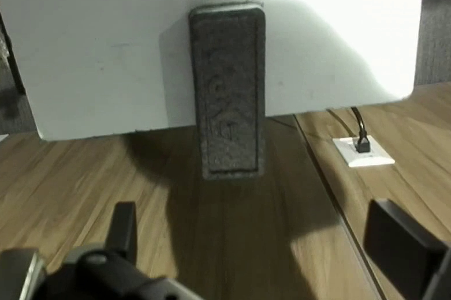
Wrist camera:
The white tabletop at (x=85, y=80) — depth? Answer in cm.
33.7 centimetres
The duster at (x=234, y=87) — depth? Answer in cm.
30.4 centimetres
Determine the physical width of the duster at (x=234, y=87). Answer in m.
0.050 metres
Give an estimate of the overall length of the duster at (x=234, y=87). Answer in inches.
5.1 inches
